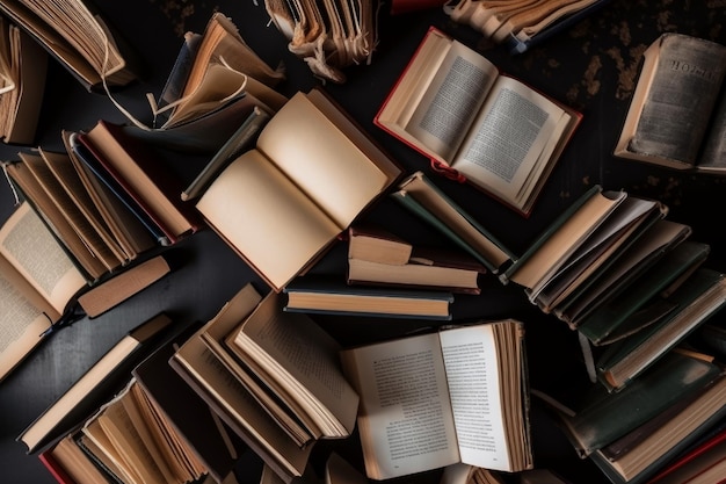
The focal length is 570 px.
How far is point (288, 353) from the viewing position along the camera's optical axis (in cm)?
107

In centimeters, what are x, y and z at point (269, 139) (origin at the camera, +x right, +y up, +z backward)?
(-19, 20, -115)

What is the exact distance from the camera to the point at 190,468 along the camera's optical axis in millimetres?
1180

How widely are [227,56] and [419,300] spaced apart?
60cm

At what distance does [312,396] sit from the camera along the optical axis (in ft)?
3.34

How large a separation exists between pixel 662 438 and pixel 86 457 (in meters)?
1.14

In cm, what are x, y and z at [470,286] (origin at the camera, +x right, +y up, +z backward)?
(22, -9, -118)

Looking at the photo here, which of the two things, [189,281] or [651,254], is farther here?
[189,281]

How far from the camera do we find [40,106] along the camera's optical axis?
1.32m

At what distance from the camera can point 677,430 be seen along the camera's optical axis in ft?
3.51

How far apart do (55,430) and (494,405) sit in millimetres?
920

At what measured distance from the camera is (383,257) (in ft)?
3.63

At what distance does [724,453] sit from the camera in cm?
107

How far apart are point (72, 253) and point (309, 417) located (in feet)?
1.91

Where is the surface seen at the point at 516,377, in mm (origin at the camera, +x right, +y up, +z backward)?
(302, -266, -1120)

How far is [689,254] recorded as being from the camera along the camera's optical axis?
1.06m

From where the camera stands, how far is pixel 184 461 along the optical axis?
1.18 meters

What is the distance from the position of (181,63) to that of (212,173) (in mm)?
225

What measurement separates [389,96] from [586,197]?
441 millimetres

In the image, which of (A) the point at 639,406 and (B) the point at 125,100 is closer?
(A) the point at 639,406
